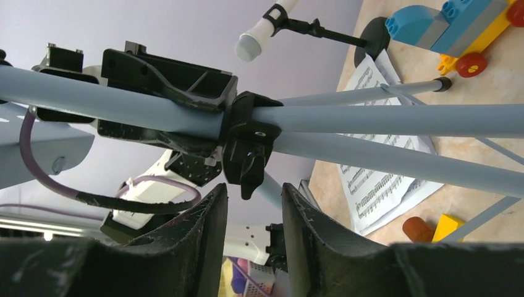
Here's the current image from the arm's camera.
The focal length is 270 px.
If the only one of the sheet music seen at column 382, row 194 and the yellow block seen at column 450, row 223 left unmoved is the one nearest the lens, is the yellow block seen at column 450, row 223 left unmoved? yes
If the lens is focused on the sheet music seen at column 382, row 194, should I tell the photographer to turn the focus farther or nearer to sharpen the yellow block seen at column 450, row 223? nearer
